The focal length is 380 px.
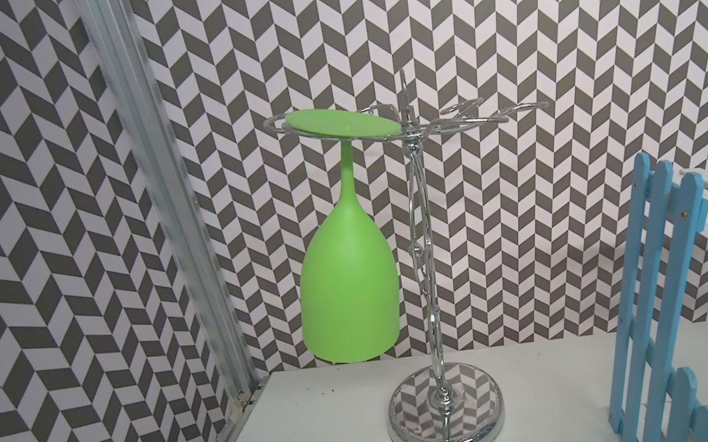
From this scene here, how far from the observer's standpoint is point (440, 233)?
20.65 inches

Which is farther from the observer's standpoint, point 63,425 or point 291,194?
point 291,194

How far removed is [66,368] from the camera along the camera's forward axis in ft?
1.33

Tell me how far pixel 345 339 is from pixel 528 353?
0.35 m

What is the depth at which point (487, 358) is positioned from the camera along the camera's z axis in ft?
1.73

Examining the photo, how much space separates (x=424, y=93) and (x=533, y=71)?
13.4 centimetres

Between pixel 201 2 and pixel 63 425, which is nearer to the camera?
pixel 63 425

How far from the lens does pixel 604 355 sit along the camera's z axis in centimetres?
47.3

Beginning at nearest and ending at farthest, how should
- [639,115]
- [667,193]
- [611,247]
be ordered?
1. [667,193]
2. [639,115]
3. [611,247]

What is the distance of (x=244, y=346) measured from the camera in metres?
0.62

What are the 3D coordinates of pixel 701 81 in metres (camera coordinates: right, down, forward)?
(0.432, -0.172, 0.407)

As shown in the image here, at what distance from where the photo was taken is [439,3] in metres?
0.45

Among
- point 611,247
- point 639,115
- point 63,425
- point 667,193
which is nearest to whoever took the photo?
point 667,193

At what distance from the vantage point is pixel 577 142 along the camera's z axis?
458mm

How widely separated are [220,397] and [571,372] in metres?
0.49

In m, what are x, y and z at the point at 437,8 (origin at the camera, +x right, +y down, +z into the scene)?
(0.098, -0.224, 0.447)

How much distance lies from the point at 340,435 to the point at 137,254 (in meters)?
0.30

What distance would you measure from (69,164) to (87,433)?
23.0 cm

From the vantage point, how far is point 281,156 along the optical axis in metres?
0.53

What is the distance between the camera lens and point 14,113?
0.41 meters

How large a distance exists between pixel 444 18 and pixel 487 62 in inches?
2.61

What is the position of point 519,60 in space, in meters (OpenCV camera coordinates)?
(0.199, -0.181, 0.445)

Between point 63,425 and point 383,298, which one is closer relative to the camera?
point 383,298
